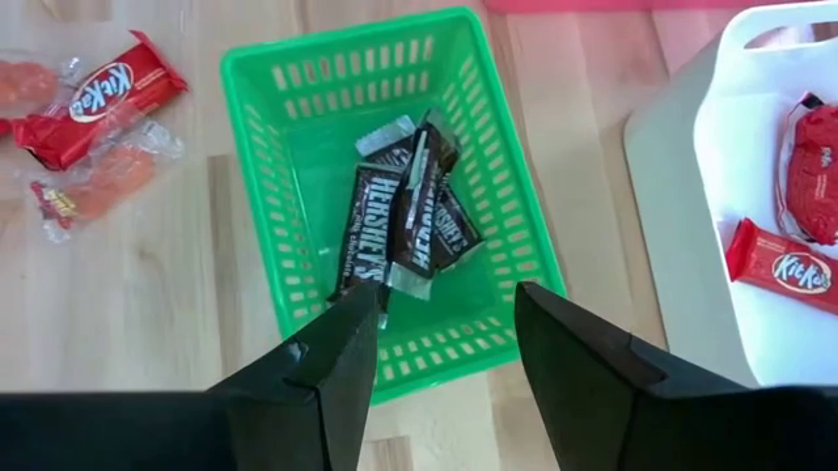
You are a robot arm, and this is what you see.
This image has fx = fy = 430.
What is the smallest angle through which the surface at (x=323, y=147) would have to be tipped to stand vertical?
approximately 90°
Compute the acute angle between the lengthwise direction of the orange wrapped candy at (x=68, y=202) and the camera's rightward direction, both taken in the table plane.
approximately 38°
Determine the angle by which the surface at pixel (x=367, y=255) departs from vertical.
approximately 80°
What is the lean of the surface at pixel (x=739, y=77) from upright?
approximately 5°
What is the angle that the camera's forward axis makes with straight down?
approximately 10°
